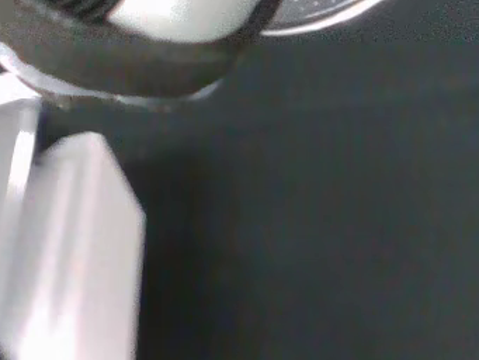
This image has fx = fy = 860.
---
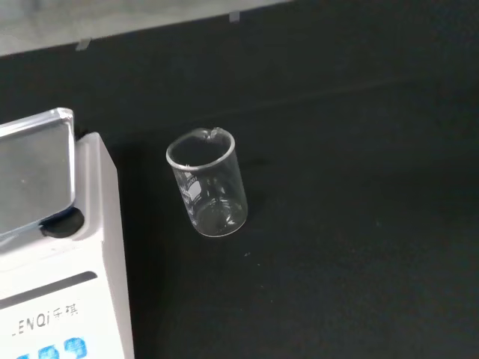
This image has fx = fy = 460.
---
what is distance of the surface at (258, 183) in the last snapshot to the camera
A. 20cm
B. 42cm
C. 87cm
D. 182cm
B
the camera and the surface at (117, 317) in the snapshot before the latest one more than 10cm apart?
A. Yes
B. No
A
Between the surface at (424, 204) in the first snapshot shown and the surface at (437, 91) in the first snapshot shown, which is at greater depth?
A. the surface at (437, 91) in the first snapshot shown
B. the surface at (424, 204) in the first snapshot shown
A
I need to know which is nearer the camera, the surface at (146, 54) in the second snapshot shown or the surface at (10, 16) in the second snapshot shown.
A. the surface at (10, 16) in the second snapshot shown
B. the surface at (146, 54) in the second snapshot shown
B
